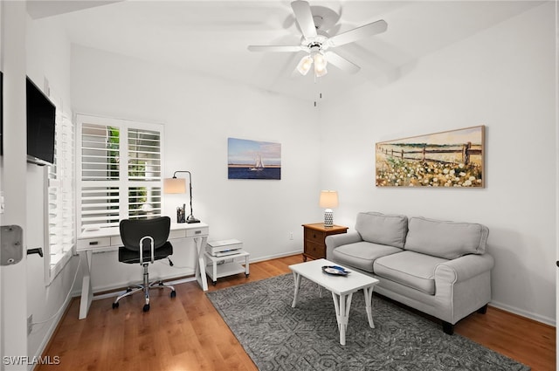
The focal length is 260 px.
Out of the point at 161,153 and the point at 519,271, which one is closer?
the point at 519,271

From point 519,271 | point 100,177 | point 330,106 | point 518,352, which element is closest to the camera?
point 518,352

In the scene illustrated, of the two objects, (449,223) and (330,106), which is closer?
(449,223)

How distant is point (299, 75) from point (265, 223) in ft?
7.49

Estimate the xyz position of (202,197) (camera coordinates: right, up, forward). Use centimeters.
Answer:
(-108, -17, 369)

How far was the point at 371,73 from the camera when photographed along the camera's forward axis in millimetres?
3654

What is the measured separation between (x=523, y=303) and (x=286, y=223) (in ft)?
9.88

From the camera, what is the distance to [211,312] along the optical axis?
2.60 m

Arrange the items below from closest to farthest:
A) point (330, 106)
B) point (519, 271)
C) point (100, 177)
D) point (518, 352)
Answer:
point (518, 352)
point (519, 271)
point (100, 177)
point (330, 106)

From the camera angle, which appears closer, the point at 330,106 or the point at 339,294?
the point at 339,294

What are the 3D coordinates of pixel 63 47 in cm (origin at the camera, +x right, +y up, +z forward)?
(-215, 137, 262)

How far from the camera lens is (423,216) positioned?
327 cm

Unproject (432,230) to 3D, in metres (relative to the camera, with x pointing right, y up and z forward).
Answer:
(1.67, -0.49, 2.87)

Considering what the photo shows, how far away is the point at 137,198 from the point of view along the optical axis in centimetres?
322

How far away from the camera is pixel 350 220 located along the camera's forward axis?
426 centimetres

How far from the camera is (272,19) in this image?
2.46 m

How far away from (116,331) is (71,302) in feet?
3.14

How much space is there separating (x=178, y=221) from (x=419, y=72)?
11.6ft

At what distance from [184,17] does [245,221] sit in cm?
269

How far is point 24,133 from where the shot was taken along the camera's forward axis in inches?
35.4

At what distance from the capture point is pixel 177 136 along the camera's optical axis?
350 cm

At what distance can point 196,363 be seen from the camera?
188cm

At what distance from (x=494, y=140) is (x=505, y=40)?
965mm
